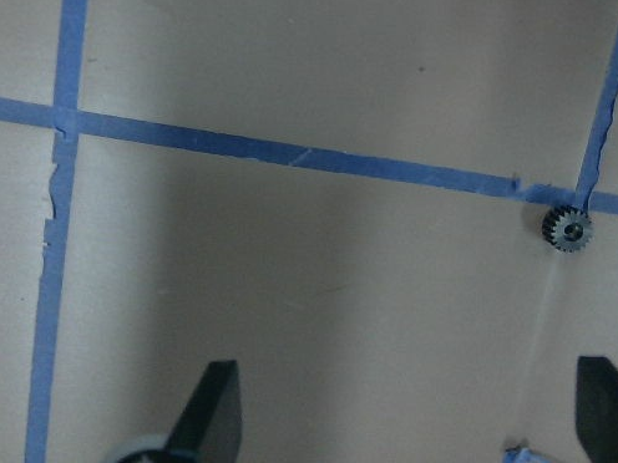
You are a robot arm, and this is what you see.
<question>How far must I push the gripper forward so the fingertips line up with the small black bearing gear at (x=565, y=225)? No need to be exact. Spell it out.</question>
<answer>one hundred twenty-two millimetres</answer>
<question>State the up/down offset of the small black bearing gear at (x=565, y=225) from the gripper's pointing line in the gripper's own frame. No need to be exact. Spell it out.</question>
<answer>up fifteen millimetres</answer>
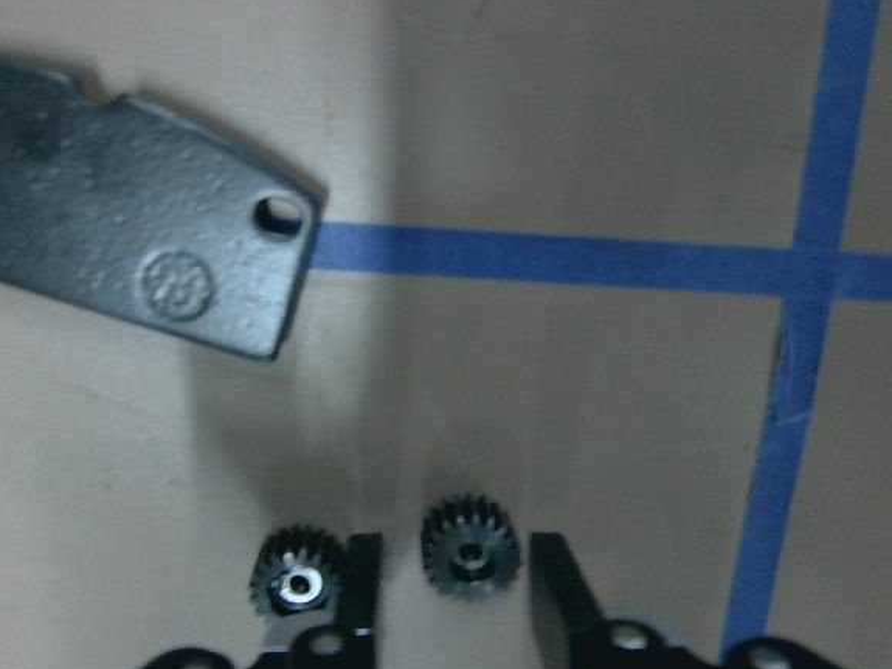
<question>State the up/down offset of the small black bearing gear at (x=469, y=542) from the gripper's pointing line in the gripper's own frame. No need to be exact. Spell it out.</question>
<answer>up ten millimetres</answer>
